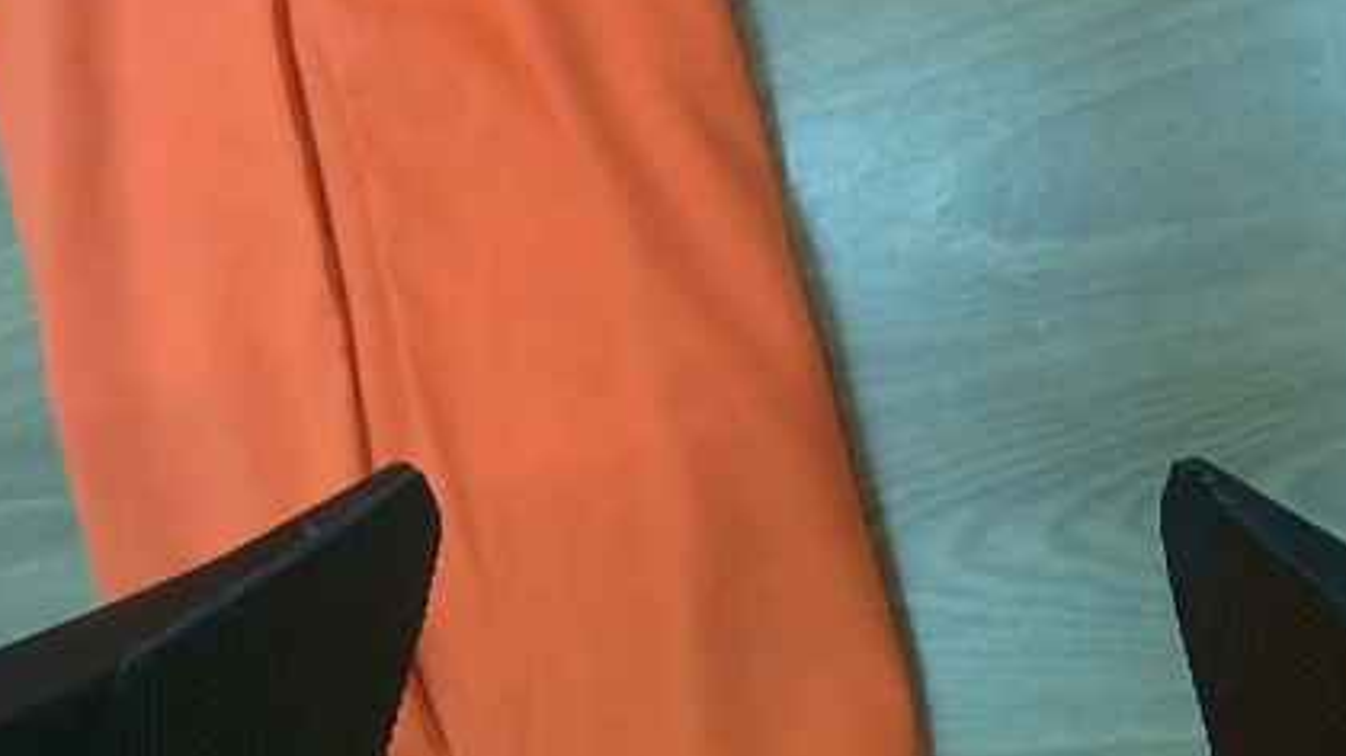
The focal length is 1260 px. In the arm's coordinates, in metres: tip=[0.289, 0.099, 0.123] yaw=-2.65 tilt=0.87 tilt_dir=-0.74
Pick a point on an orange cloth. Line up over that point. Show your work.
Orange cloth: at (389, 158)
Where the gripper would land: (1014, 391)
Error right in the picture ≈ -0.148 m
Error up in the picture ≈ 0.051 m
Picture right, in the arm's axes = (cos(yaw), sin(yaw)) = (cos(-2.65), sin(-2.65)) = (-0.882, -0.472)
Picture up, in the arm's axes = (-sin(yaw), cos(yaw)) = (0.472, -0.882)
Move = error right × picture right + error up × picture up = -0.148 × (-0.882, -0.472) + 0.051 × (0.472, -0.882) = (0.155, 0.025) m
Goal = tip + move = (0.289, 0.099) + (0.155, 0.025) = (0.444, 0.124) m
Length of the move = √(0.155² + 0.025²) = 0.157 m
Lined up to begin with (within 0.02 m)? 0.157 ≥ 0.02, so no
